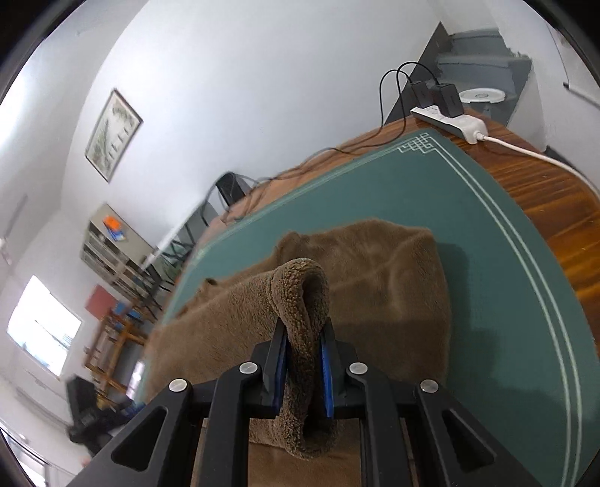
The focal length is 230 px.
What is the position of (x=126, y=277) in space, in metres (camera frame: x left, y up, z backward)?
(2.900, -0.201, -2.976)

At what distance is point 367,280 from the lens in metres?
0.223

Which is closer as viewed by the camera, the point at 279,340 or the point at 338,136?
the point at 279,340

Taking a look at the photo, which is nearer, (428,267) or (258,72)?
(428,267)

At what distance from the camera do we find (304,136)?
1745 mm

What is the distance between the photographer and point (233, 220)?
706 mm

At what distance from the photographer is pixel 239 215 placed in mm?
691

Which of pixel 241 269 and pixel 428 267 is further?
pixel 241 269

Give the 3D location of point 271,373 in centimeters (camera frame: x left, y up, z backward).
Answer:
(1.2, -3.9, -7.7)

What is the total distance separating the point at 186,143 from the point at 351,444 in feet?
8.027

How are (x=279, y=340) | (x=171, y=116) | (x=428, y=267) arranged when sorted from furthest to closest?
(x=171, y=116), (x=428, y=267), (x=279, y=340)

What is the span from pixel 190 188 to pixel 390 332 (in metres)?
2.579

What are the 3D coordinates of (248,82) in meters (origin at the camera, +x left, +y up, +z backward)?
(0.452, 1.472, -1.408)

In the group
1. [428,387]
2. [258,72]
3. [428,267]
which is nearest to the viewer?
[428,387]

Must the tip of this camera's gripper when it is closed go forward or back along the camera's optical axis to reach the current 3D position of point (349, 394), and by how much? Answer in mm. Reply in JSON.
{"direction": "back", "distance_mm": 60}

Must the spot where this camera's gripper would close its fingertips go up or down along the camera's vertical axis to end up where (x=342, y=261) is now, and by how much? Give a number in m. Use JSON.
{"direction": "up", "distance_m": 0.040}

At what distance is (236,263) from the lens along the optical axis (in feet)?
1.563

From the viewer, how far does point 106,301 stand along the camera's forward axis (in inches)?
119.03

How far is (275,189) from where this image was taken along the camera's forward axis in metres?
0.653

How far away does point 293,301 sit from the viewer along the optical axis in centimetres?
10.6

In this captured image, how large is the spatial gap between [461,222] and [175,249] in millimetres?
2743

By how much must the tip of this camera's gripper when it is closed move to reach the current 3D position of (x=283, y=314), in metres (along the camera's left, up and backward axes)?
(0.011, 0.013, 0.022)

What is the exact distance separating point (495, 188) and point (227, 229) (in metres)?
0.668

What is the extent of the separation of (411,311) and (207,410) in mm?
163

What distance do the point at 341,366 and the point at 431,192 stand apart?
0.283 meters

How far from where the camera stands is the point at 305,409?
3.85 inches

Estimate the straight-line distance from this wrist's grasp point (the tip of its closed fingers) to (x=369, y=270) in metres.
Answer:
0.125
